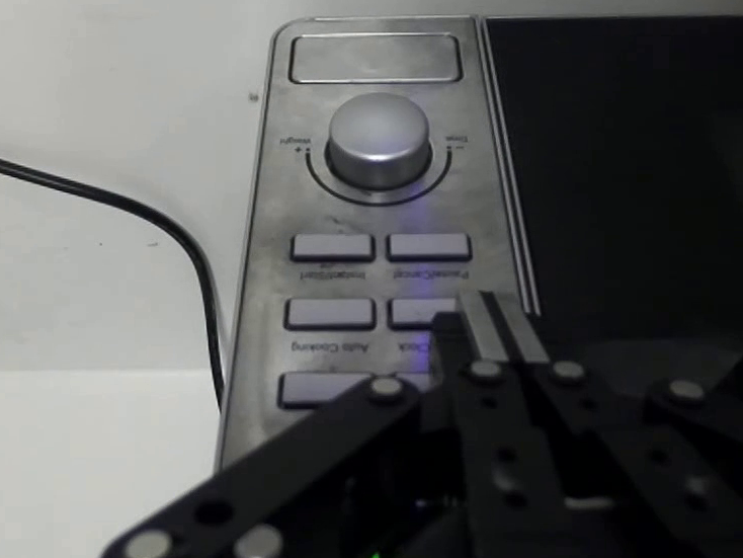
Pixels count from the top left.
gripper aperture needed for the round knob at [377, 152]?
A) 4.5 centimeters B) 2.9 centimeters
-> B)
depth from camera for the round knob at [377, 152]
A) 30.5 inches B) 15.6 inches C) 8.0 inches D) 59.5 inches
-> C)
